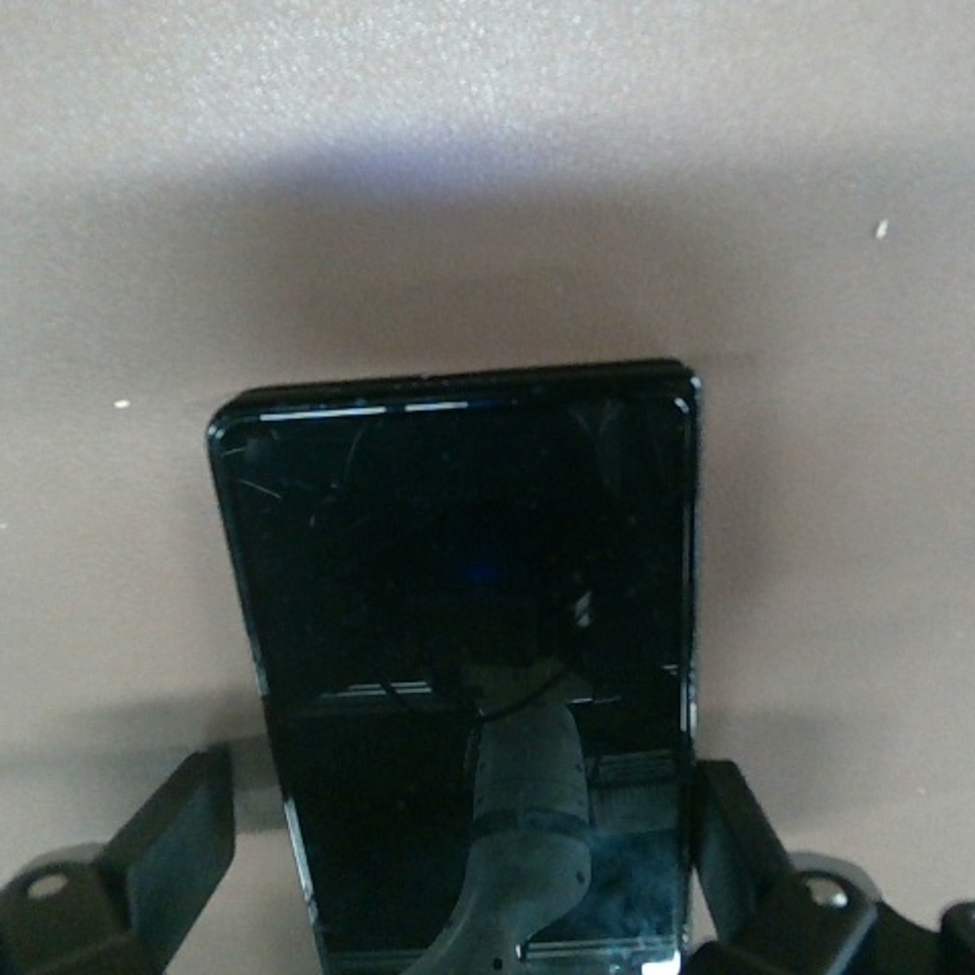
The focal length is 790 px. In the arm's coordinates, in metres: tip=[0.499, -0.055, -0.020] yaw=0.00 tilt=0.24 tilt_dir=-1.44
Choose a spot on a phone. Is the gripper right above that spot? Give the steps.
Phone: pixel (468, 671)
Spot straight below the gripper: (471, 776)
Error right in the picture ≈ 0.001 m
Error up in the picture ≈ 0.041 m
Picture right, in the arm's axes = (cos(yaw), sin(yaw)) = (cos(0.00), sin(0.00)) = (1.000, 0.000)
Picture up, in the arm's axes = (-sin(yaw), cos(yaw)) = (0.000, 1.000)
Move = error right × picture right + error up × picture up = 0.001 × (1.000, 0.000) + 0.041 × (0.000, 1.000) = (0.001, 0.041) m
Target = tip + move = (0.499, -0.055) + (0.001, 0.041) = (0.500, -0.014) m
Distance to move = √(0.001² + 0.041²) = 0.041 m
Lined up (within 0.02 m)? 0.041 ≥ 0.02, so no
